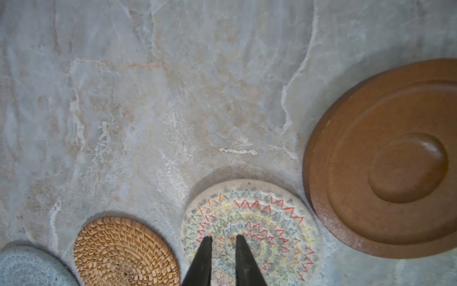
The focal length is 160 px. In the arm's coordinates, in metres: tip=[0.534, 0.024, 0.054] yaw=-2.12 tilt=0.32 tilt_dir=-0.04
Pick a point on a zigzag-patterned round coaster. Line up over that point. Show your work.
Zigzag-patterned round coaster: at (252, 227)
Where the gripper would land: (227, 218)
Error right in the image ≈ 0.018 m
Error up in the image ≈ -0.007 m
Image right, in the arm's axes = (cos(yaw), sin(yaw)) = (cos(-2.12), sin(-2.12)) = (-0.522, -0.853)
Image up, in the arm's axes = (-sin(yaw), cos(yaw)) = (0.853, -0.522)
Move = error right · image right + error up · image up = 0.018 · (-0.522, -0.853) + (-0.007) · (0.853, -0.522) = (-0.015, -0.012) m
New position = tip + move = (0.534, 0.024) + (-0.015, -0.012) = (0.519, 0.012) m
Length of the move = √((-0.015)² + (-0.012)²) = 0.019 m
Lined up before moving (within 0.02 m)? 0.019 < 0.02, so yes
